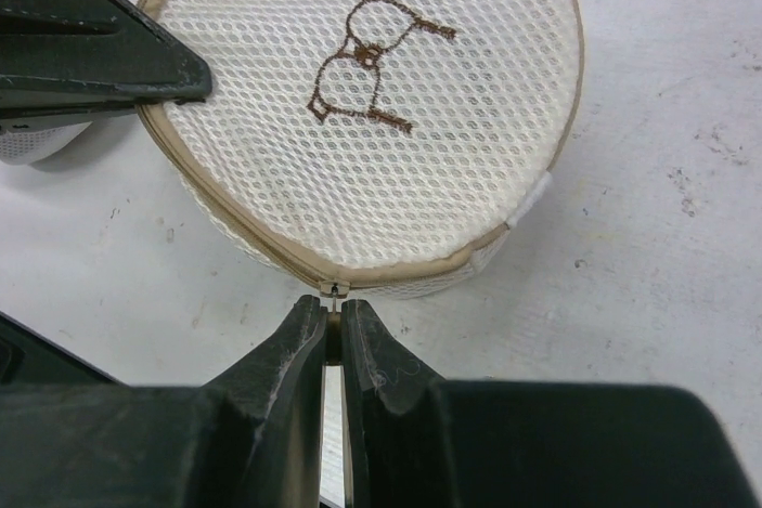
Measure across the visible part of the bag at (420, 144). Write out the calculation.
Physical span ≈ 13.8 cm
Edge pixels: (158, 144), (562, 144)
Span in pixels = 562 - 158 = 404 px
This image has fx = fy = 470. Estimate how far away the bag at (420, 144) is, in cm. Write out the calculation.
Distance from the camera = focal length × physical span / span in pixels = 470 × 13.8 / 404 = 16.1 cm
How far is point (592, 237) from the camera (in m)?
0.264
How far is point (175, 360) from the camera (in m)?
0.323
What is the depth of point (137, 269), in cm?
35.4
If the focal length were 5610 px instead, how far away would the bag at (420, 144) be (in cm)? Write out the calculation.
Distance from the camera = focal length × physical span / span in pixels = 5610 × 13.8 / 404 = 191.6 cm
